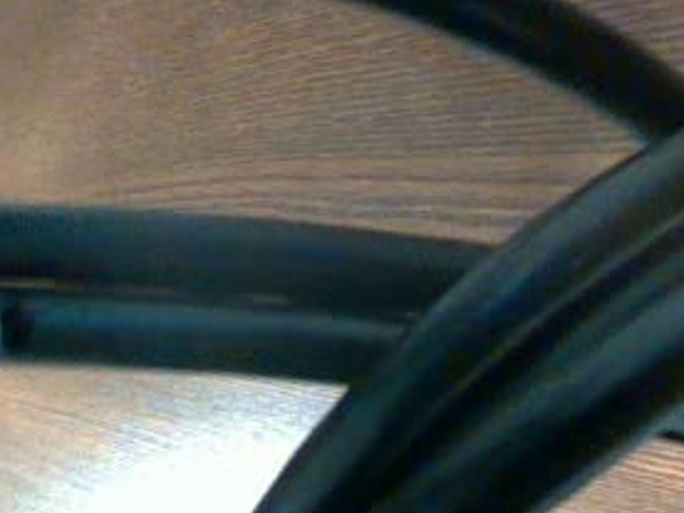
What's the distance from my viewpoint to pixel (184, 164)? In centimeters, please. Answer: The camera is 29.1 cm from pixel (184, 164).
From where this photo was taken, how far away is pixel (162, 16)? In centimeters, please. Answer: Pixel (162, 16) sits about 29.4 cm away.
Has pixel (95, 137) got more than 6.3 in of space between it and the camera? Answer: Yes
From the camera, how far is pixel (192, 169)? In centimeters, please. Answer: That's 28.8 cm.
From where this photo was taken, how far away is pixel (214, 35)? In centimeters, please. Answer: Roughly 27.8 cm.
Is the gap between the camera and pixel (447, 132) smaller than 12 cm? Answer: No
